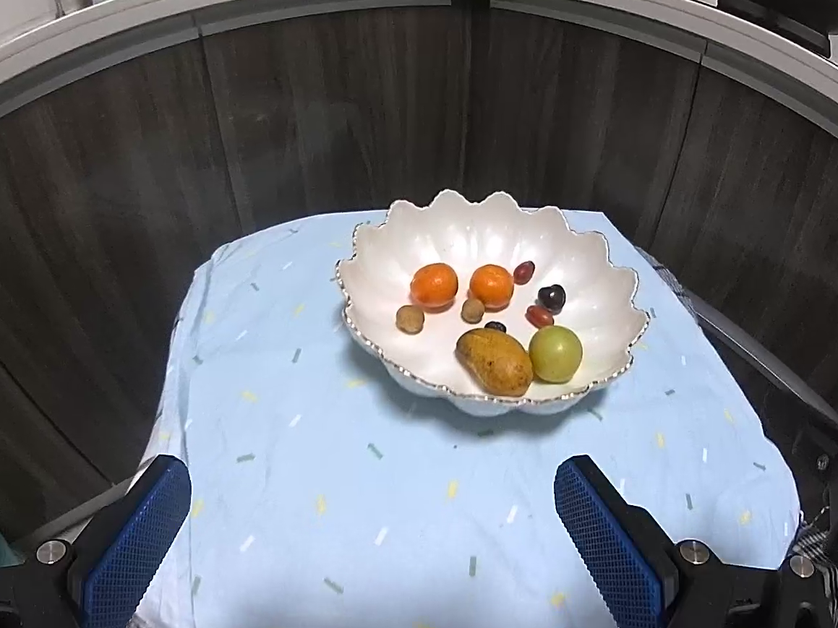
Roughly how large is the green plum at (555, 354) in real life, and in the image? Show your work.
Real span ≈ 4.9 cm
Edges: (555, 325), (555, 384)
Span in the image = 384 - 325 = 59 px
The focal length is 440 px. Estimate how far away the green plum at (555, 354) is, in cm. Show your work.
Depth = focal length × real span / span in the image = 440 × 4.9 / 59 = 36.5 cm
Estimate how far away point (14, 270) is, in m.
0.402
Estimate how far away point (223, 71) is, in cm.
43.8
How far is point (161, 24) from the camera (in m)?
0.357
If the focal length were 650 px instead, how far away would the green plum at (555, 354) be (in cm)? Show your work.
Depth = focal length × real span / span in the image = 650 × 4.9 / 59 = 54.0 cm
